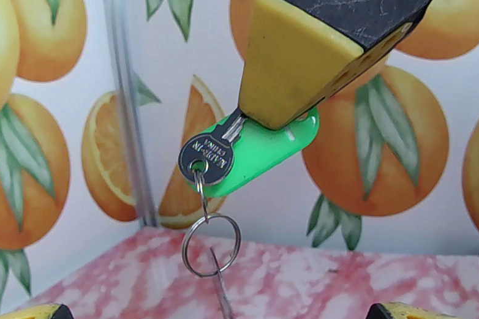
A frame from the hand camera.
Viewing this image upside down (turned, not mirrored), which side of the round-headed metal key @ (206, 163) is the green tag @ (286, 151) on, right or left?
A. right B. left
B.

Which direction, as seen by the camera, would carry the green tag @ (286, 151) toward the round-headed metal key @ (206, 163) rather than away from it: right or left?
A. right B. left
B.

